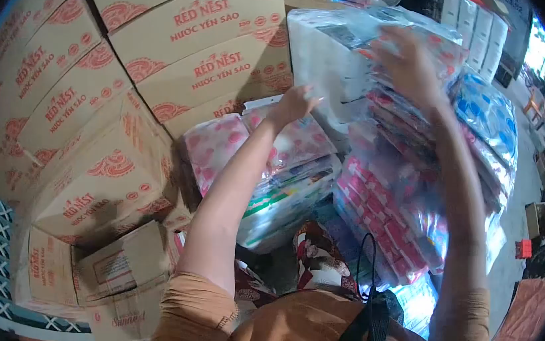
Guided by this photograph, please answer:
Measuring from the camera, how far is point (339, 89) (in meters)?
0.536

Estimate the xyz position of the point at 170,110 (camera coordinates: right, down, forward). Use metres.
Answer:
(-0.389, -0.233, 0.694)

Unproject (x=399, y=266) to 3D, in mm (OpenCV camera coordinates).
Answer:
(355, 261, 438)

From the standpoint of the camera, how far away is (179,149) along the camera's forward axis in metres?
0.872

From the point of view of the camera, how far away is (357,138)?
0.482 m

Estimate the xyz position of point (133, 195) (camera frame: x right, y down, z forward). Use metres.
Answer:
(-0.429, 0.074, 0.520)

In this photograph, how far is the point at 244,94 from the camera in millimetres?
771

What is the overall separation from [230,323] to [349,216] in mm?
560

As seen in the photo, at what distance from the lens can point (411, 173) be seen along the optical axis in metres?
0.365

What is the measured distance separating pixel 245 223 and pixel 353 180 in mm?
384

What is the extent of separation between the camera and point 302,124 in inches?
25.79

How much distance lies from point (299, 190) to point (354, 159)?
227mm

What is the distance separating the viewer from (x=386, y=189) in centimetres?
43.8

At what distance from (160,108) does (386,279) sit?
38.10 inches

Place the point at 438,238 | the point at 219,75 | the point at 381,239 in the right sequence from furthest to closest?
the point at 219,75 → the point at 381,239 → the point at 438,238

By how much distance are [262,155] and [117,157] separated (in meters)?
0.375

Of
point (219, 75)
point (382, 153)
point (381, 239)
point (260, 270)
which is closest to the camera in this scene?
point (382, 153)

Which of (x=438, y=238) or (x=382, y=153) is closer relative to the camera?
(x=438, y=238)

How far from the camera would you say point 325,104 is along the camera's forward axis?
619mm

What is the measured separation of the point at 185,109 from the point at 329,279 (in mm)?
798

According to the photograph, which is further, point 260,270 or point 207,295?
point 260,270

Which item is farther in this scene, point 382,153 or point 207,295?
point 382,153

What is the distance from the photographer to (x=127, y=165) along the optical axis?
430mm
